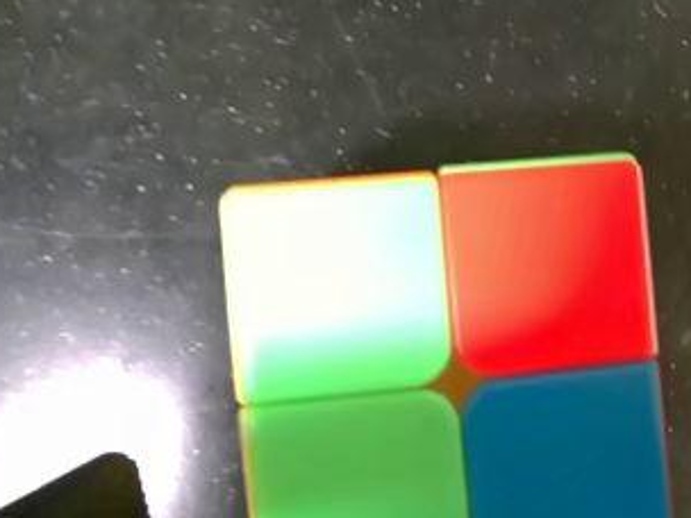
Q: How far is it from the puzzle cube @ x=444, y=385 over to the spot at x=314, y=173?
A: Roughly 6.2 centimeters.
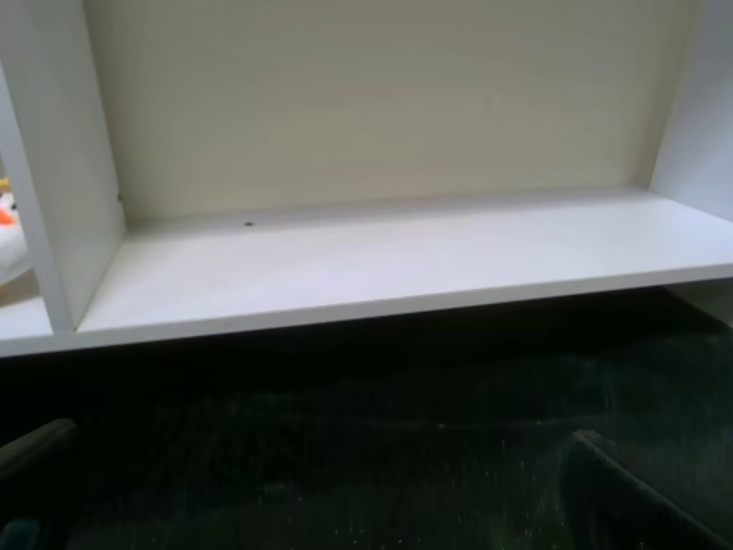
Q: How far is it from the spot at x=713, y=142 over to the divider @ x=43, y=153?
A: Roughly 54.3 centimeters.
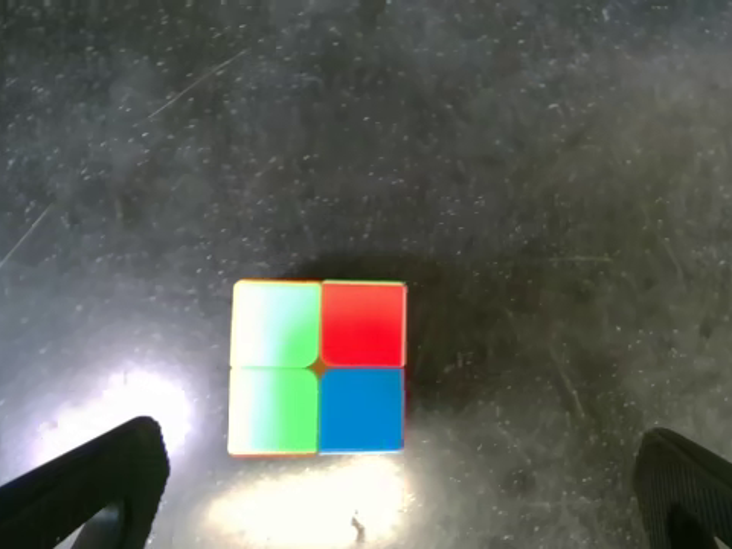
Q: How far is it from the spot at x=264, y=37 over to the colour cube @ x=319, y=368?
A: Roughly 14.1 centimeters.
